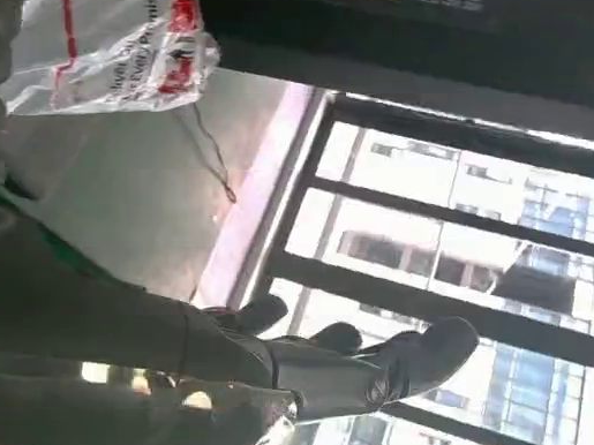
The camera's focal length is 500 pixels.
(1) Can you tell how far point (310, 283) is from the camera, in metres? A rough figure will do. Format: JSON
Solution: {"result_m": 1.92}
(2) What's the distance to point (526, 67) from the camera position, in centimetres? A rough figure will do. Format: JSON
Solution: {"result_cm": 27}
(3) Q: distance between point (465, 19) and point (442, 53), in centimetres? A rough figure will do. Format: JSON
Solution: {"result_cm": 3}
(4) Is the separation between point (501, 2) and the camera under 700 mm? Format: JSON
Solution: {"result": true}
